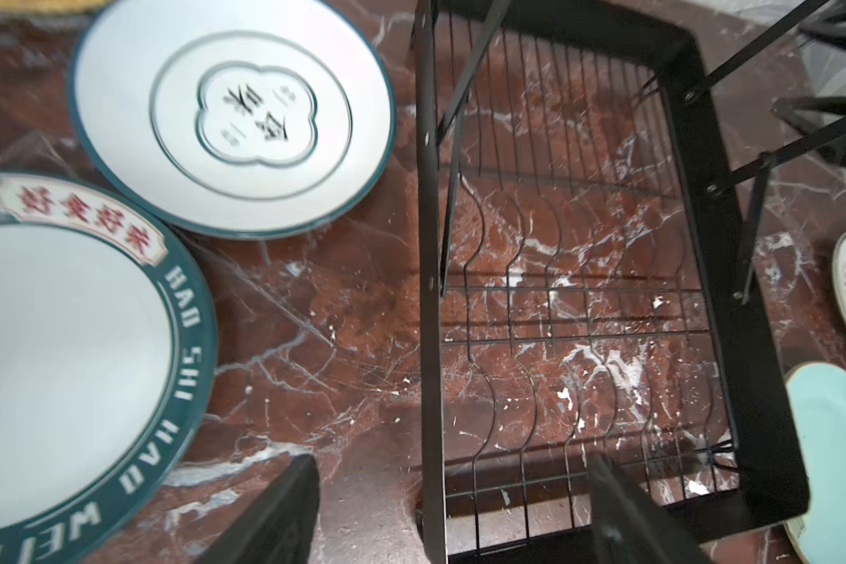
Question: Closer to the jaws, the white emblem plate at (235, 102) or is it the teal-banded white plate at (59, 352)? Tell me briefly.
Answer: Closest is the teal-banded white plate.

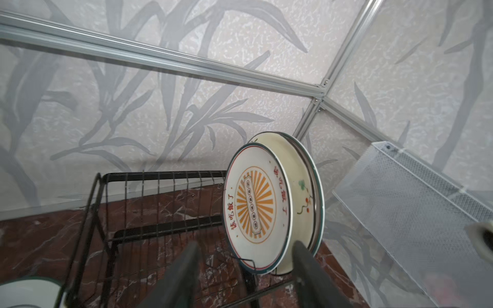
Question: Closer to the jaws, the white sunburst plate at (253, 203) or is it the cream plate at (299, 171)? Tell me briefly.
Answer: Closest is the cream plate.

